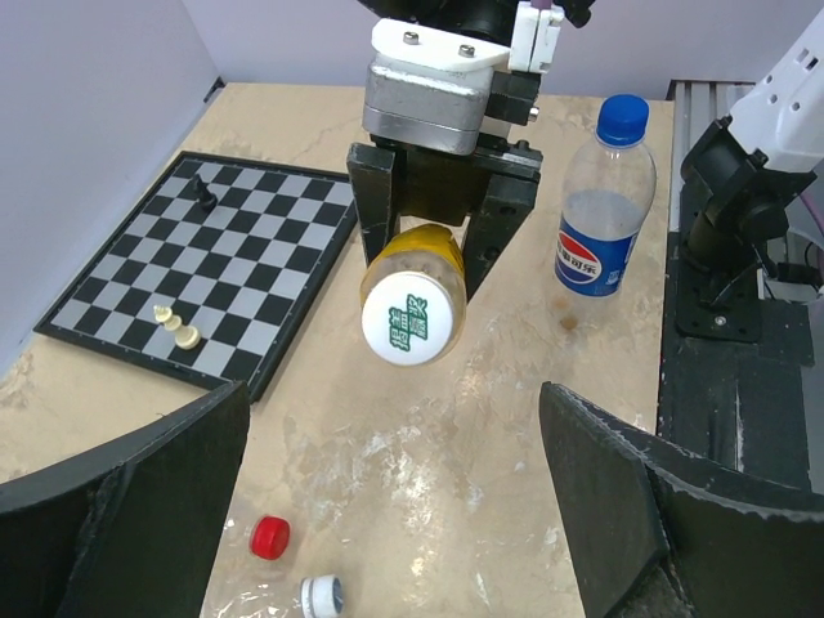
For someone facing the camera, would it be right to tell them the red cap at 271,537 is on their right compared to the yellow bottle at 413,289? Yes
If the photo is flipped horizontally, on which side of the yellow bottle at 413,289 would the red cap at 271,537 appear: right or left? Right
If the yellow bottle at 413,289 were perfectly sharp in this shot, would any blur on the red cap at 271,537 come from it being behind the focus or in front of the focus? Behind the focus
